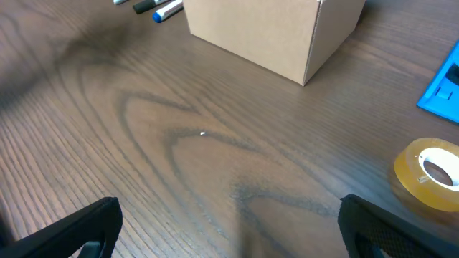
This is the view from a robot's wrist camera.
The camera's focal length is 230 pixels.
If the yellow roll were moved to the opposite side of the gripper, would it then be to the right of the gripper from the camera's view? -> no
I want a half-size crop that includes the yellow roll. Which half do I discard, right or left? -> left
